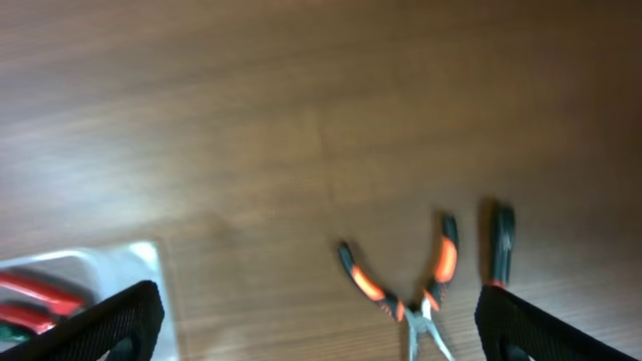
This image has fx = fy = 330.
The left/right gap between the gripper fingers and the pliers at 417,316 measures ninety-six millimetres to the right.
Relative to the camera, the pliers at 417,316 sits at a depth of three hundred fourteen millimetres.
